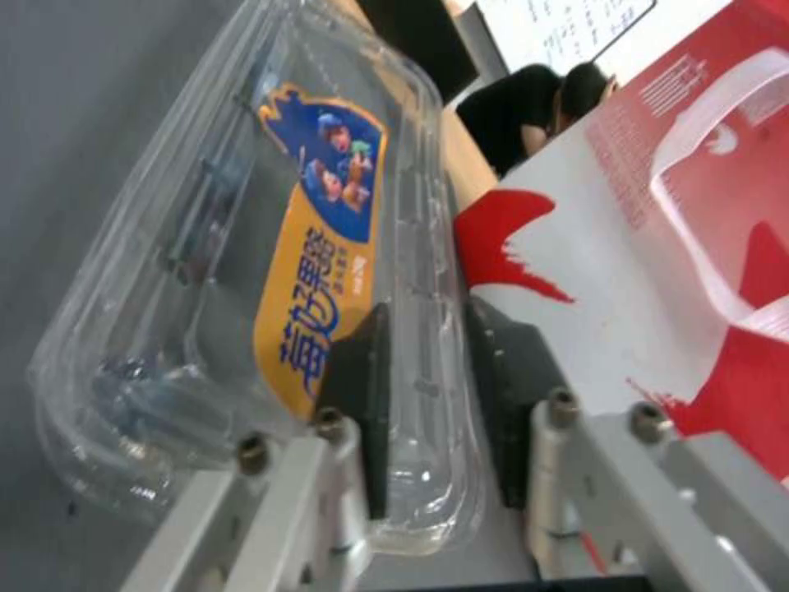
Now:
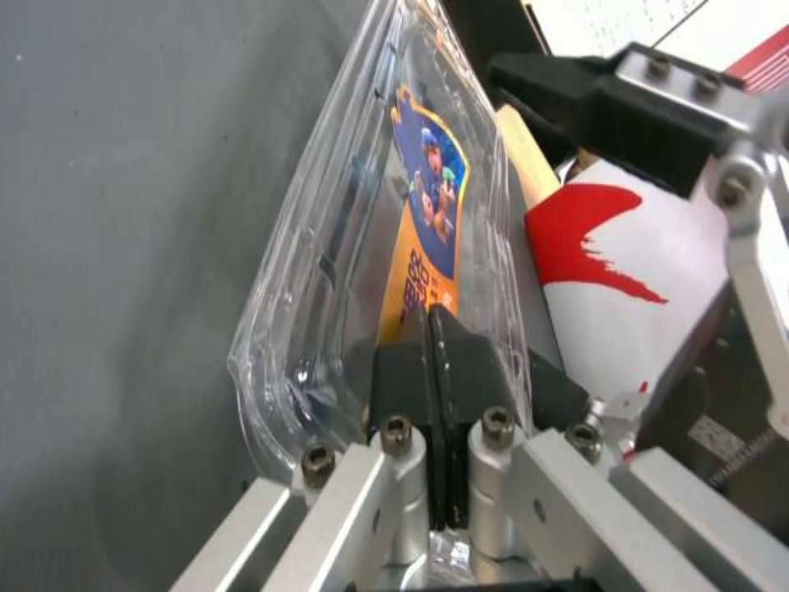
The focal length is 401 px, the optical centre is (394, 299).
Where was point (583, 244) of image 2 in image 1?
[504, 248]
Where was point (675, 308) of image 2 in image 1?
[584, 308]
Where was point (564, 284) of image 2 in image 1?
[487, 286]
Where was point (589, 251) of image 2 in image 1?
[509, 254]
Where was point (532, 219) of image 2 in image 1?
[459, 223]
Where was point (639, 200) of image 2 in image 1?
[553, 204]
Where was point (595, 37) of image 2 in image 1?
[543, 45]
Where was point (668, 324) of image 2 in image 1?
[577, 323]
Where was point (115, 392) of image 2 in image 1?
out of view
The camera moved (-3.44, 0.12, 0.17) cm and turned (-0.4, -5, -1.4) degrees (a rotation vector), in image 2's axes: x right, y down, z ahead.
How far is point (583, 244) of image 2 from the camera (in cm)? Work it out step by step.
Same point in image 1: (504, 248)
Lens distortion: small, but non-square pixels can throw off triangulation
Depth by eye ≈ 34.7 cm
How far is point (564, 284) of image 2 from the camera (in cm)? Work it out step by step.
Same point in image 1: (487, 286)
Lens distortion: small
Corrected for the turn = (487, 286) rotated by (0.4, 5, 1.4) degrees = (525, 286)
Disparity in x = 525 - 564 = -39 px
Pixels from centre = 525 - 394 = 131 px
Depth = (focal length * move right - pixels from centre * move ahead) / disparity = (401 * (-3.44) - 131 * 0.17) / (-39) = (-1379.44 - 22.27) / (-39) = -1401.71 / (-39) = 35.9 cm
